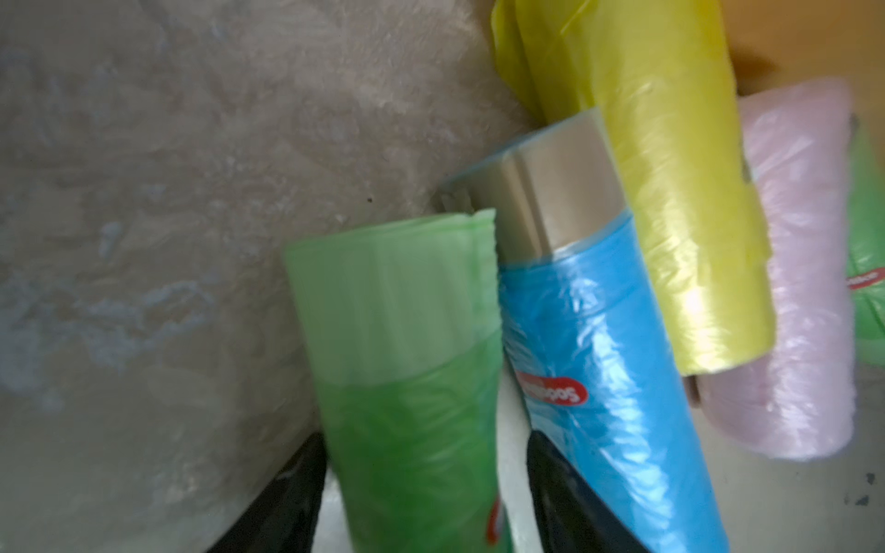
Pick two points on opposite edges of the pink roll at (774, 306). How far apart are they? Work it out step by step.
Physical size ≈ 13.1 cm
Endpoints: (772, 90), (777, 458)
Size in pixels = √((777 - 772)² + (458 - 90)²) = 368 px
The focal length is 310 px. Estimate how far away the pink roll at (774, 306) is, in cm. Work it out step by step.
Distance = focal length · physical size / size in pixels = 310 · 13.1 / 368 = 11.0 cm
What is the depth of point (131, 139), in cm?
7.3
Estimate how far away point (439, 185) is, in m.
0.101
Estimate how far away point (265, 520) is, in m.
0.063
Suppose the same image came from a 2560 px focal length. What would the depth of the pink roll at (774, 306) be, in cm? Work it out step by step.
Distance = focal length · physical size / size in pixels = 2560 · 13.1 / 368 = 91.1 cm
